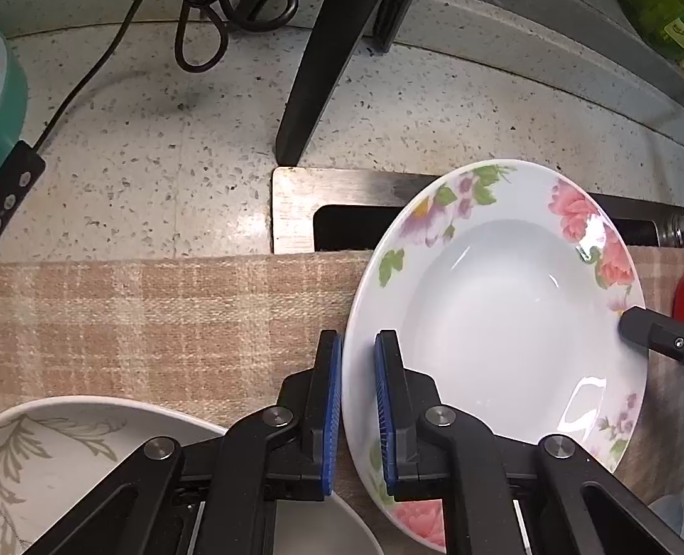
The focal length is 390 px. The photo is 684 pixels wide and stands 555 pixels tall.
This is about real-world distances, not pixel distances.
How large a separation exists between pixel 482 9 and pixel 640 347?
226 millimetres

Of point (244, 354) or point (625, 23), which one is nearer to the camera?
point (244, 354)

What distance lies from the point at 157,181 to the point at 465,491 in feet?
0.585

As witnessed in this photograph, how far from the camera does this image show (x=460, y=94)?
9.02 inches

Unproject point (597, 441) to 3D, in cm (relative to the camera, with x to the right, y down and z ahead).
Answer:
(13.4, 9.2, 16.1)

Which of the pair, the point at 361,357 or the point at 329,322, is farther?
the point at 329,322

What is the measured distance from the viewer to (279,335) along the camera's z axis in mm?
148

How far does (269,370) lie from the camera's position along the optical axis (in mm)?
145

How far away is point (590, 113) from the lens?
0.276 m

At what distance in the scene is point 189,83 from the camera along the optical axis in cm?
17.8

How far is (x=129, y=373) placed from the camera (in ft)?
0.421

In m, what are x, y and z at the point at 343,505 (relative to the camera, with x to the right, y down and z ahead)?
(0.000, 0.078, 0.114)

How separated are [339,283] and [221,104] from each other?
11.5 cm

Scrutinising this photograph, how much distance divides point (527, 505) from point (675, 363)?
0.291 meters

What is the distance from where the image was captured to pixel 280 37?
196mm

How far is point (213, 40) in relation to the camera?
18.4cm

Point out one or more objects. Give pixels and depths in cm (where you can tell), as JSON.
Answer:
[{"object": "woven tan plaid cloth", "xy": [128, 321], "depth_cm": 13.0}, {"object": "matte leaf-patterned dish", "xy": [53, 459]}]

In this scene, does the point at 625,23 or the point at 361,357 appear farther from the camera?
the point at 625,23
